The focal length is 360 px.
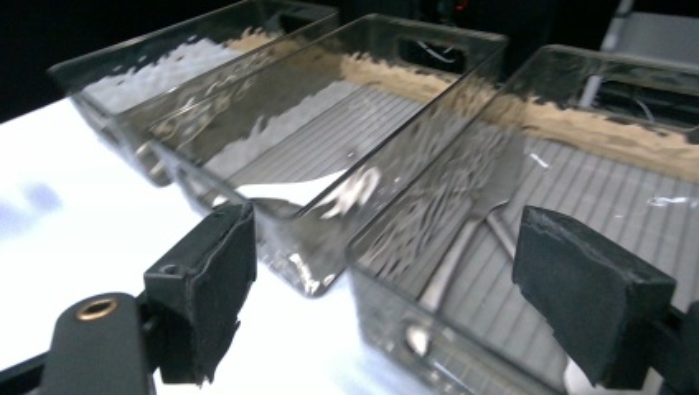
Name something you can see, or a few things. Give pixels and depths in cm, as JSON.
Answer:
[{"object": "metal utensil", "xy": [462, 247], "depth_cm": 24.0}]

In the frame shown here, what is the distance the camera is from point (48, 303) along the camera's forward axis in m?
0.244

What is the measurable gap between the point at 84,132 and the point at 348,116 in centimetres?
30.6

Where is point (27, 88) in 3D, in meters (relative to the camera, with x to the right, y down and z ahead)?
(-0.525, -0.179, 0.580)

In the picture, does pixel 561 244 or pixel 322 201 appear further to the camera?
pixel 322 201

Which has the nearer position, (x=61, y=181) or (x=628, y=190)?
(x=628, y=190)

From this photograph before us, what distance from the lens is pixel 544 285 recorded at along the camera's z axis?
3.40 inches

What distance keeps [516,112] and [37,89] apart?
70.4 centimetres

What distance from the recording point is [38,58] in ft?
2.211

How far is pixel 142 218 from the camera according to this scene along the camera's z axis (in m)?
0.296

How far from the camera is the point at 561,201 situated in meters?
0.264

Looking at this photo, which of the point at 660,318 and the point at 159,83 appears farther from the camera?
the point at 159,83

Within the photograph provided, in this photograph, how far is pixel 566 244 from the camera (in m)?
0.078

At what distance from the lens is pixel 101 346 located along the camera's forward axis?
0.050 meters

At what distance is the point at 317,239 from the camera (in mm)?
197

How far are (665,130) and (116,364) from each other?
357mm

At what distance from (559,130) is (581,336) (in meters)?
0.287

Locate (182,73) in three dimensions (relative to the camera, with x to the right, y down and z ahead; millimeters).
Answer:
(-207, -154, 442)
